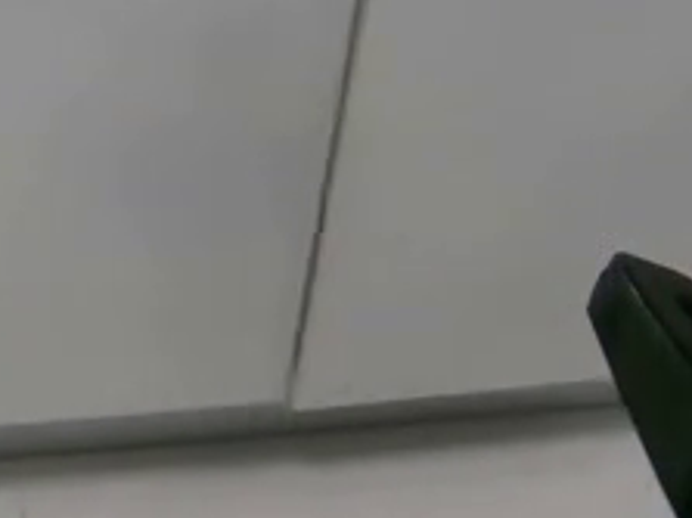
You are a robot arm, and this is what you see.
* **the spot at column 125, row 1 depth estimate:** 52.2 cm
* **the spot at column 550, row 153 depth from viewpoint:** 64.7 cm
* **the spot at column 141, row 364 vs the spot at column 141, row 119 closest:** The spot at column 141, row 119
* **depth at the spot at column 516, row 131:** 63.0 cm
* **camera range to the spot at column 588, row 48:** 60.2 cm
